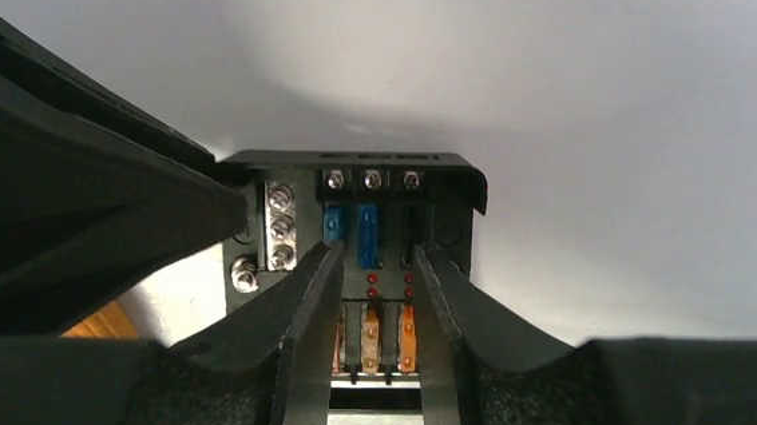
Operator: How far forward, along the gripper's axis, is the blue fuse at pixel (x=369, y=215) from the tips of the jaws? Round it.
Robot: 2 centimetres
